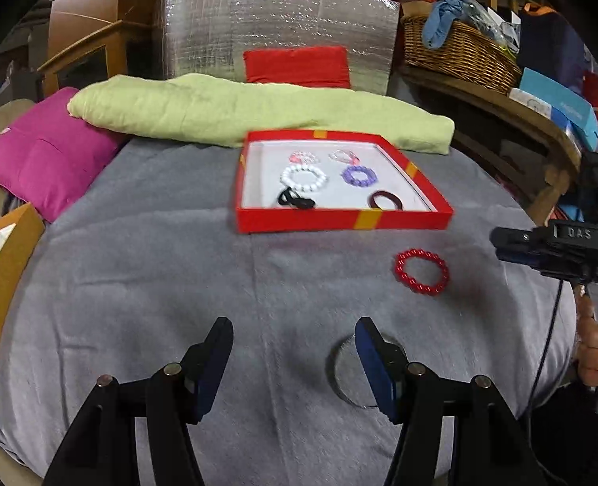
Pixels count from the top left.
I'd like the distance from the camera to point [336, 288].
Approx. 20.6cm.
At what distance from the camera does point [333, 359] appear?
Approx. 16.2cm.
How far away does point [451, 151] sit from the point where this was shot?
Approx. 55.5cm.
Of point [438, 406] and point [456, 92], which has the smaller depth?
Point [438, 406].
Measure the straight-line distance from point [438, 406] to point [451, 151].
Approx. 71.0cm.
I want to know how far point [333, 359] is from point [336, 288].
Approx. 6.4cm.
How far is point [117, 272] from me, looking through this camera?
Approx. 19.7cm.
